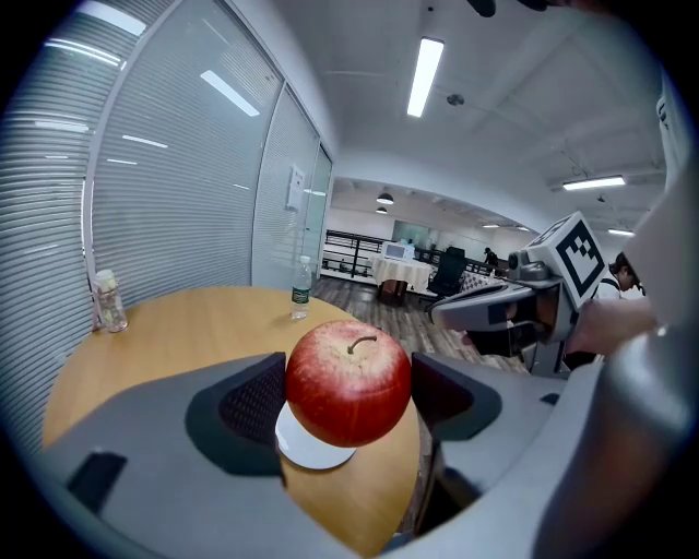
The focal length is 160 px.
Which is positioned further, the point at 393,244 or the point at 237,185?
the point at 393,244

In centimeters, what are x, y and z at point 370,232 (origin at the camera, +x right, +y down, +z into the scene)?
(57.6, -126.8, 440.0)

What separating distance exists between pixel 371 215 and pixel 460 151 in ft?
8.517

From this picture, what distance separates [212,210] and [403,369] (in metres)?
1.157

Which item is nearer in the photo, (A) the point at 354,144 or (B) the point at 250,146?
(B) the point at 250,146

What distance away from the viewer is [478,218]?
389.9cm

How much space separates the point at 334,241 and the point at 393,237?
5.464ft

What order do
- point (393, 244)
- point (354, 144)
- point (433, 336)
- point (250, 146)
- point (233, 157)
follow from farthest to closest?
point (354, 144) → point (393, 244) → point (433, 336) → point (250, 146) → point (233, 157)

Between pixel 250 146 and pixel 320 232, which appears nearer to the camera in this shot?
pixel 250 146

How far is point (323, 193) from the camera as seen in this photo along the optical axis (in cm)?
267.2

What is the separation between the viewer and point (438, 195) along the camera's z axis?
9.258 feet

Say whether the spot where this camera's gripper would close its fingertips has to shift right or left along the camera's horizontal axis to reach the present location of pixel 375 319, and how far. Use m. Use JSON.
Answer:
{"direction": "right", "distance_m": 0.330}

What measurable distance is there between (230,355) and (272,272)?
1383 millimetres

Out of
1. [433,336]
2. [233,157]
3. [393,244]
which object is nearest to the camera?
[233,157]

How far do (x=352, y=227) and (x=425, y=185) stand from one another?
2201 millimetres

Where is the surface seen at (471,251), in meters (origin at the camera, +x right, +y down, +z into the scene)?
(3.568, -0.779, 4.173)

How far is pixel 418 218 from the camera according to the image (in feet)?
13.644

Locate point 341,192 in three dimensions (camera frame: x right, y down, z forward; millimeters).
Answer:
(-231, -2338, 4197)

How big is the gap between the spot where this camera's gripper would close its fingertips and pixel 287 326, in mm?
475

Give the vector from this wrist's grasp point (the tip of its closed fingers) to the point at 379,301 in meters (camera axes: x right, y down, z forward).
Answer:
(0.494, 0.349, 2.623)

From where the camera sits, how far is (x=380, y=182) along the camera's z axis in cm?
286.9

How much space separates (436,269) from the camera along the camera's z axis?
317.6 centimetres

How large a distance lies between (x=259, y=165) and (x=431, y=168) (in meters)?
3.061

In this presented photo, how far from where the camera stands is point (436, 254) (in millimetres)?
3232

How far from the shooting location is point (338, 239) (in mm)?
3845

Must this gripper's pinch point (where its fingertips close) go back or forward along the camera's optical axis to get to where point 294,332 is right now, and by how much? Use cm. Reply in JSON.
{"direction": "forward", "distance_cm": 38.9}

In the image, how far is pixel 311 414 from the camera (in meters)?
0.060
